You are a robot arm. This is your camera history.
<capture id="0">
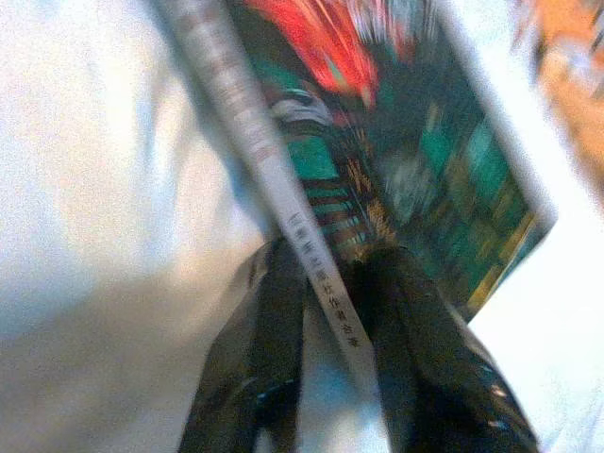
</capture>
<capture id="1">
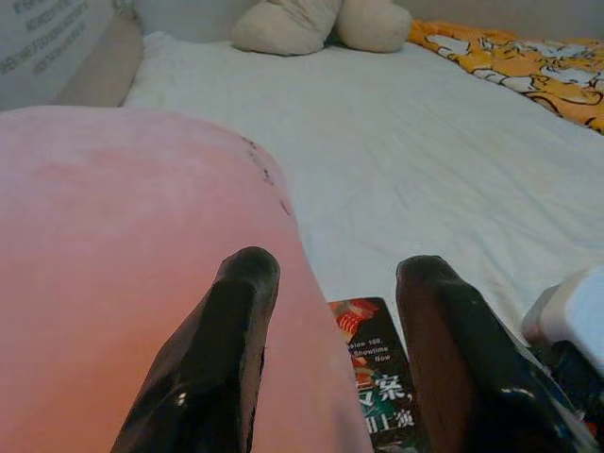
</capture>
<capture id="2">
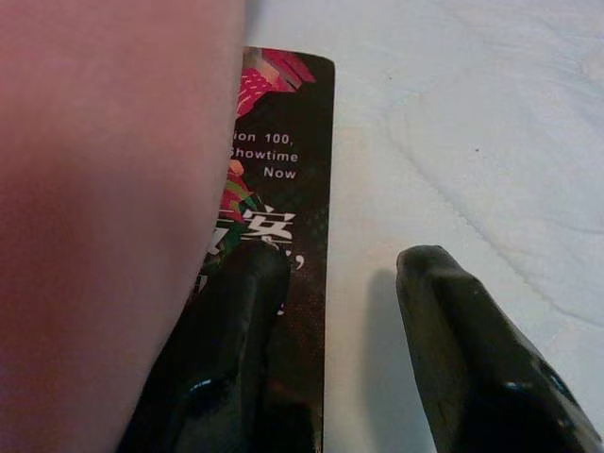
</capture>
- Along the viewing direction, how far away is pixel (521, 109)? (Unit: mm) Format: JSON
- {"estimate_mm": 162}
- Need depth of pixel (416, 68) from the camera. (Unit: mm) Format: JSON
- {"estimate_mm": 166}
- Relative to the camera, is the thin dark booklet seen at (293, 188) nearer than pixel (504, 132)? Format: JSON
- {"estimate": true}
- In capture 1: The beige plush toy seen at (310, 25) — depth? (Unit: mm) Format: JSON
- {"estimate_mm": 933}
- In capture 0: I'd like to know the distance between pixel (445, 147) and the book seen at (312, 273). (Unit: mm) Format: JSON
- {"estimate_mm": 70}
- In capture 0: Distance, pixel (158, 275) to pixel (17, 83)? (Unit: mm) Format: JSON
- {"estimate_mm": 49}
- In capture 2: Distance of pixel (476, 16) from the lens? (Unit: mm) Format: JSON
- {"estimate_mm": 181}
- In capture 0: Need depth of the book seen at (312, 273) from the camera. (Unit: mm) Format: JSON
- {"estimate_mm": 92}
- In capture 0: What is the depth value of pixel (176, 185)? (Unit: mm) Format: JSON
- {"estimate_mm": 93}
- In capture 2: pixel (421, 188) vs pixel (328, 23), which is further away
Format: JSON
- {"estimate": "pixel (328, 23)"}
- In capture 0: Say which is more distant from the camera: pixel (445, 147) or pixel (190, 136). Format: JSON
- {"estimate": "pixel (445, 147)"}
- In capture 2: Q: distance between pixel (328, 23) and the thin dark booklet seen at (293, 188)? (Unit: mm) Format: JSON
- {"estimate_mm": 95}
